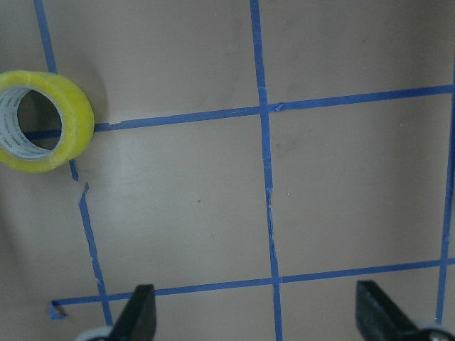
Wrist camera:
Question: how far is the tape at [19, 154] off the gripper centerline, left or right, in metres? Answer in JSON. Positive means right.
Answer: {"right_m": -0.250}

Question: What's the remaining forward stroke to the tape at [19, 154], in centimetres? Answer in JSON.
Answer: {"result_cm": 21.9}

